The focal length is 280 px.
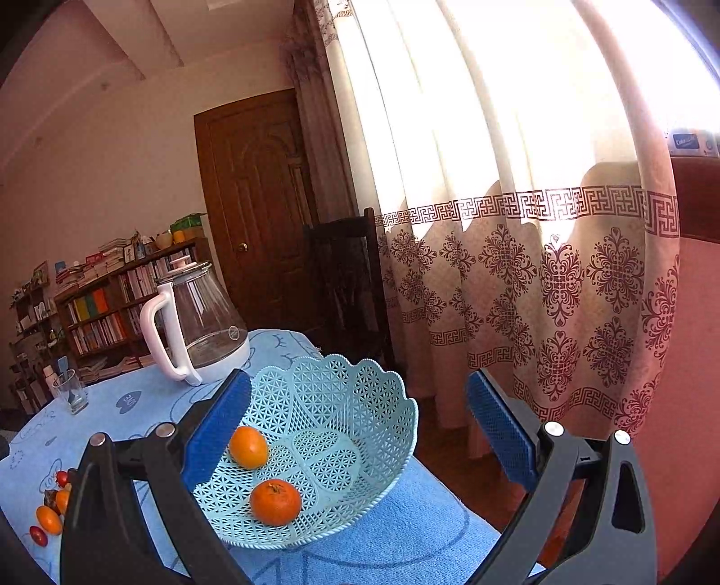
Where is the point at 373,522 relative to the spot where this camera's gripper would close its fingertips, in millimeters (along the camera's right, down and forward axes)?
(11, 125, 18)

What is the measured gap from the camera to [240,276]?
75.18 inches

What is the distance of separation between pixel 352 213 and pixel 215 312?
1279mm

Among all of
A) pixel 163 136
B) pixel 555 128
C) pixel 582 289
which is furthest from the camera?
pixel 163 136

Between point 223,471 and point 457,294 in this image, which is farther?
point 457,294

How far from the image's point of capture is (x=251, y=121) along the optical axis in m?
1.695

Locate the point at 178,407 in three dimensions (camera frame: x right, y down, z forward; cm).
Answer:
(-26.2, 16.6, 32.0)

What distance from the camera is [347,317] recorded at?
4.341 feet

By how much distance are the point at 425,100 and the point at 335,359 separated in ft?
2.027

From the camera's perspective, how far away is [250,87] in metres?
1.618

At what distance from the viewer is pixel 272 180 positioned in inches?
72.68

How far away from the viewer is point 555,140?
299 millimetres

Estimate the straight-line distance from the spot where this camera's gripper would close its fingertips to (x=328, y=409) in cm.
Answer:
16.7

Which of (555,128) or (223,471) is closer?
(223,471)

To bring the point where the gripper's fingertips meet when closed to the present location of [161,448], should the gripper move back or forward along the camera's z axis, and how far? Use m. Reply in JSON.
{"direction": "back", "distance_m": 0.075}

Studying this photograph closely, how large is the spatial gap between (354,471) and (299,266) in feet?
6.236

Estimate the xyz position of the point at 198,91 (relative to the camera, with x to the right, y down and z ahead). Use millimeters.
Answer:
(-1278, -1634, 1495)

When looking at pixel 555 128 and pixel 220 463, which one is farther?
pixel 555 128

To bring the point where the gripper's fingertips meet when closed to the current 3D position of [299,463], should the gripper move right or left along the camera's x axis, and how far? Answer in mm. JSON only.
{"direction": "left", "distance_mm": 54}

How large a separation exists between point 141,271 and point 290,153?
4.622 feet

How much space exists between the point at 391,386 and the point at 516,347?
1.418 feet

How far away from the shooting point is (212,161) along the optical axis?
168.0 cm

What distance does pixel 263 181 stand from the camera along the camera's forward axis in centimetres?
182.6

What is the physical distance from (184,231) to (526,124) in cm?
190.3

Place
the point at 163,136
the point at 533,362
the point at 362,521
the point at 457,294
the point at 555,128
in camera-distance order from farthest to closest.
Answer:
the point at 163,136, the point at 457,294, the point at 533,362, the point at 555,128, the point at 362,521

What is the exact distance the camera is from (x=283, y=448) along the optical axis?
0.235m

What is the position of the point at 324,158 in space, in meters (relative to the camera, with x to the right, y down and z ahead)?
(-0.195, -0.811, 1.499)
